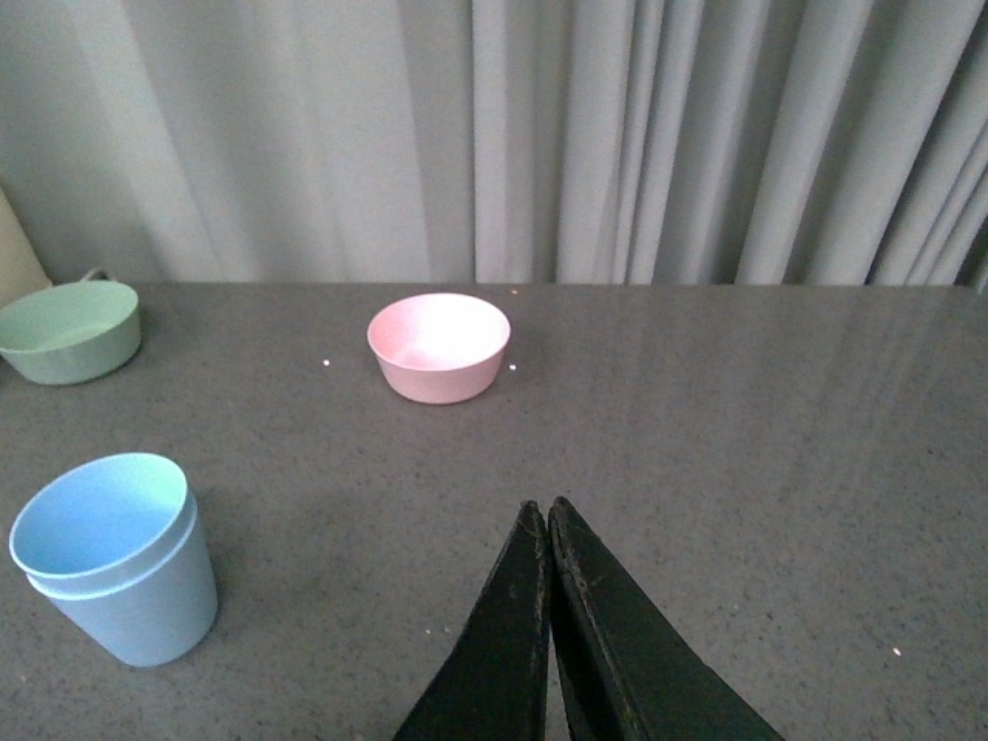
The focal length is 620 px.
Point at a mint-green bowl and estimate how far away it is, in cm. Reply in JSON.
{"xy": [77, 346], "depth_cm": 51.4}
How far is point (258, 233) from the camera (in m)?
0.672
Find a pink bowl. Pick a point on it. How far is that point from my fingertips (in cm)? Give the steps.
Where the fingertips would meet: at (542, 515), depth ~ 10.0 cm
Pink bowl: at (437, 343), depth ~ 57.4 cm
Ahead = object depth - fingertip depth = 57.4 - 10.0 = 47.4 cm
Right of the fingertips ~ -6.1 cm
Down from the fingertips ~ -5.4 cm
Total distance = sqrt(ahead**2 + right**2 + down**2) = sqrt(47.4**2 + (-6.1)**2 + (-5.4)**2) = 48.1 cm
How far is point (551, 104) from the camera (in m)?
0.586
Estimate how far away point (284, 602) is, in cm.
35.9
